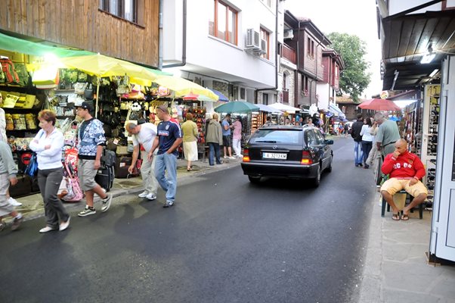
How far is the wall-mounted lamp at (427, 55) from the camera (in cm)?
475.8
